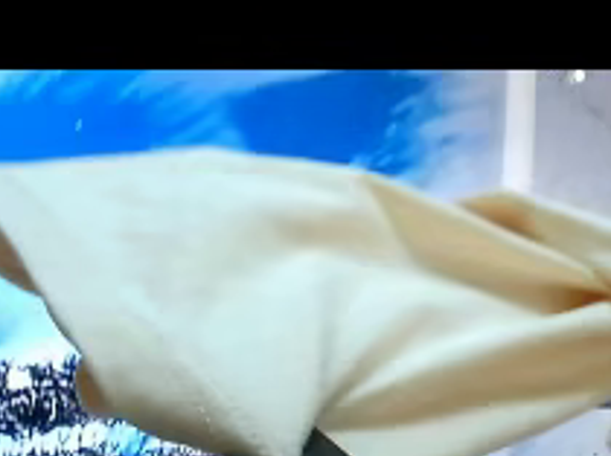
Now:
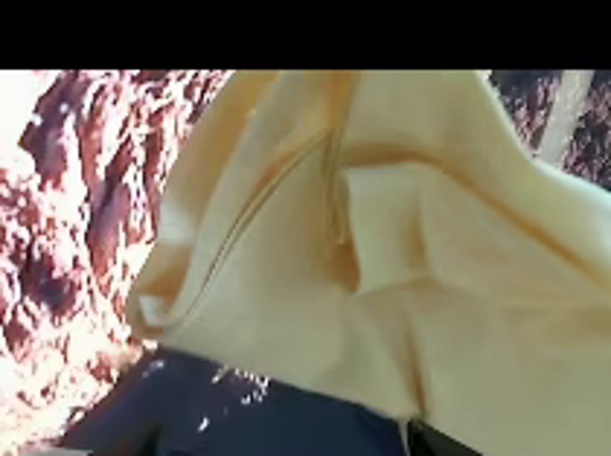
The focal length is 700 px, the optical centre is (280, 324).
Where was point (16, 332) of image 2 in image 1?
out of view
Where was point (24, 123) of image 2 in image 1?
out of view
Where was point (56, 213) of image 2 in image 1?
out of view
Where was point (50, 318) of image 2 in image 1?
out of view
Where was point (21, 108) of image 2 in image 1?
out of view
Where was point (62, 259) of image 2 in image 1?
out of view
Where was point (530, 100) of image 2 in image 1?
out of view
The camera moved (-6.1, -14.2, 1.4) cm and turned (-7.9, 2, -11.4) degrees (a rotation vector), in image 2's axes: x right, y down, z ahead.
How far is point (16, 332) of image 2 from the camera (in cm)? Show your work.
In image 1: out of view, so can't triangulate
Depth: about 25.0 cm
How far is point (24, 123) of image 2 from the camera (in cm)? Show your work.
In image 1: out of view, so can't triangulate
Depth: about 23.7 cm
